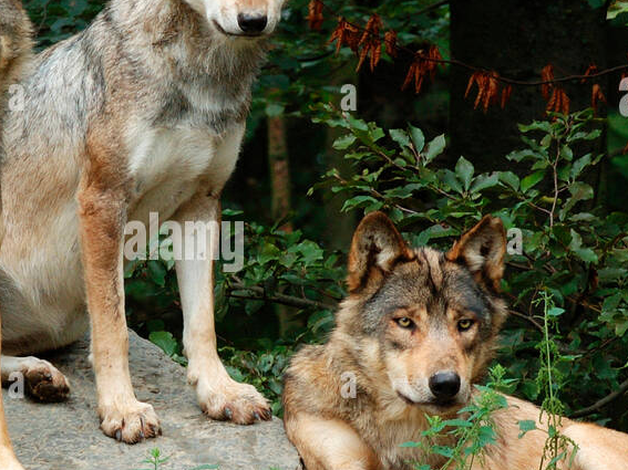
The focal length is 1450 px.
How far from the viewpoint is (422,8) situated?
11198 mm

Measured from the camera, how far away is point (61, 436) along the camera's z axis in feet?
22.3

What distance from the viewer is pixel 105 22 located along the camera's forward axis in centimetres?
756

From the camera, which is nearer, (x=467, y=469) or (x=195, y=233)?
(x=467, y=469)

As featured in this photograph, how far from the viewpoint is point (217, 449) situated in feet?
22.1

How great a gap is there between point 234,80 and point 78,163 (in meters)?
0.92

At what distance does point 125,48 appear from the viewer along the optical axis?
287 inches

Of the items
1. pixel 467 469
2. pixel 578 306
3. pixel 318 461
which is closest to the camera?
pixel 467 469

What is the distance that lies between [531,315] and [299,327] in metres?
2.40

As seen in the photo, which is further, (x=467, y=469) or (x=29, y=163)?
(x=29, y=163)

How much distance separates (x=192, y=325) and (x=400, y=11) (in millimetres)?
4620

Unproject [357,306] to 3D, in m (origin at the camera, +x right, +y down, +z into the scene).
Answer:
(0.20, 0.34, 6.80)

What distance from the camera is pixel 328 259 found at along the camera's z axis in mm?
9006

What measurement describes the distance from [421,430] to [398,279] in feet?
2.30

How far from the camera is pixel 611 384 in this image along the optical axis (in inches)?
324

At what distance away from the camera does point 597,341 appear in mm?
8387

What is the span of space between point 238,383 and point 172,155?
121 cm

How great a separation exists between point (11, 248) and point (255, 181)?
33.0ft

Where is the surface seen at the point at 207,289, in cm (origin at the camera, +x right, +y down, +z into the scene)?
(-54, 27, 730)

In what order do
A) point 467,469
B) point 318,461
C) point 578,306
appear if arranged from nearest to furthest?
1. point 467,469
2. point 318,461
3. point 578,306

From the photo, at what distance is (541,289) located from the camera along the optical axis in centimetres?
744

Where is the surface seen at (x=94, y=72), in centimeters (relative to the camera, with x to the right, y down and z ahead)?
(-112, -83, 736)

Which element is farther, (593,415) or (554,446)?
(593,415)
